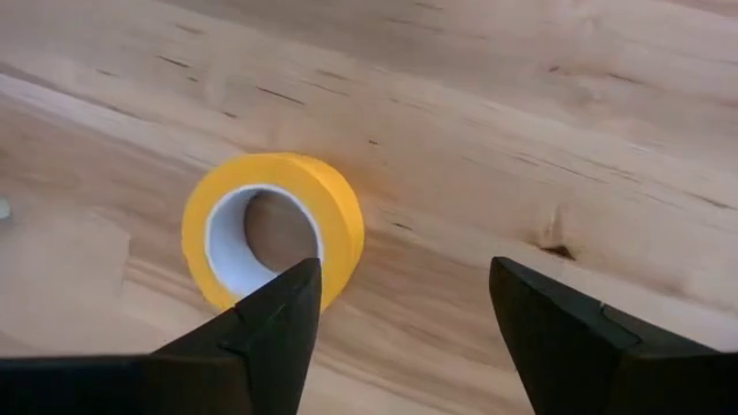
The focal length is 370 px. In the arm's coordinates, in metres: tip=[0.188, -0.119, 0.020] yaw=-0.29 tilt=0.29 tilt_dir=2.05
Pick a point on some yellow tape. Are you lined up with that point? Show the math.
Yellow tape: at (273, 228)
Spot straight below the gripper: (423, 241)
Offset right in the image ~ -0.060 m
Offset up in the image ~ 0.003 m
Image right, in the arm's axes = (cos(yaw), sin(yaw)) = (cos(-0.29), sin(-0.29)) = (0.958, -0.286)
Image up, in the arm's axes = (-sin(yaw), cos(yaw)) = (0.286, 0.958)
Move = offset right * image right + offset up * image up = -0.060 * (0.958, -0.286) + 0.003 * (0.286, 0.958) = (-0.057, 0.020) m
Target = tip + move = (0.188, -0.119) + (-0.057, 0.020) = (0.131, -0.099) m
Length of the move = sqrt((-0.057)**2 + 0.020**2) = 0.060 m
Lined up (within 0.02 m)? 0.060 >= 0.02, so no
